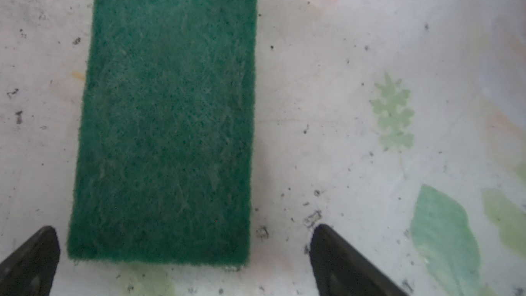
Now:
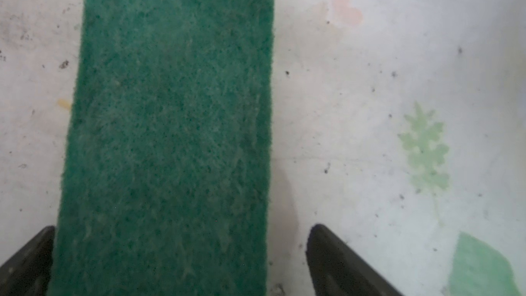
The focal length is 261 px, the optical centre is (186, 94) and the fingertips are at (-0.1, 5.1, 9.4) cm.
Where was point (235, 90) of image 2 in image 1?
[224, 58]
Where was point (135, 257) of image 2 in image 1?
[141, 195]
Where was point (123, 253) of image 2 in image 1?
[131, 191]
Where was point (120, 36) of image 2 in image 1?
[126, 13]
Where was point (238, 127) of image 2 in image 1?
[226, 89]
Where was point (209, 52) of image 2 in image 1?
[202, 26]
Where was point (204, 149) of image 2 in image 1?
[197, 107]
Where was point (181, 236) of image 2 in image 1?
[178, 178]
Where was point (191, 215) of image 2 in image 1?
[187, 161]
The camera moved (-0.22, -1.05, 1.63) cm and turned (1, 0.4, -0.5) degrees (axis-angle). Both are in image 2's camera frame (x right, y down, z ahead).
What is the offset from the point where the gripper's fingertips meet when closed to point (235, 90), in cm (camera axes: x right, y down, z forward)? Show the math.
In image 1: (224, 58)
Lens distortion: small, but non-square pixels can throw off triangulation
Depth ≈ 9.1 cm
Right of the camera = (x − centre x) × depth / focal length = (235 − 186) × 9.1 / 261 = 1.7 cm
Down from the camera = (y − centre y) × depth / focal length = (90 − 94) × 9.1 / 261 = -0.1 cm
From the fingertips = (right, down, depth) − fingertips = (1.7, -0.1, 9.1) − (-0.1, 5.1, 9.4) = (1.8, -5.2, -0.3) cm
Between the fingers? no
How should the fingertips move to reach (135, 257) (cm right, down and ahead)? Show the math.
In image 1: (141, 195)
Lens distortion: small
Without the rotation = (141, 195) rotated by (-1, -0.4, 0.5) degrees = (138, 200)
Parallax in y = 200 − 257 = -57 px
Pixels from centre = 200 − 94 = 106 px
Depth = (focal length × move down − pixels from centre × move ahead) / parallax = (261 × (-1.05) − 106 × 1.63) / (-57) = (-274.05 − 172.78) / (-57) = -446.83 / (-57) = 7.8 cm
Right of the camera ≈ -1.5 cm
Down from the camera ≈ 4.6 cm
From the fingertips = (right, down, depth) − fingertips = (-1.5, 4.6, 7.8) − (-0.1, 5.1, 9.4) = (-1.4, -0.5, -1.6) cm
Between the fingers? maybe
